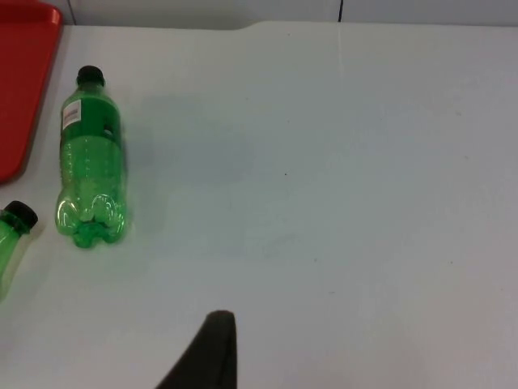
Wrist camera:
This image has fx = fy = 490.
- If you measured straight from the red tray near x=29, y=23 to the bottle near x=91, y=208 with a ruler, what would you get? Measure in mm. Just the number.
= 421
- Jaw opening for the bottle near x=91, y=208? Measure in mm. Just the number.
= 59
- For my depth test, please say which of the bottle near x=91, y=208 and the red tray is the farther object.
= red tray
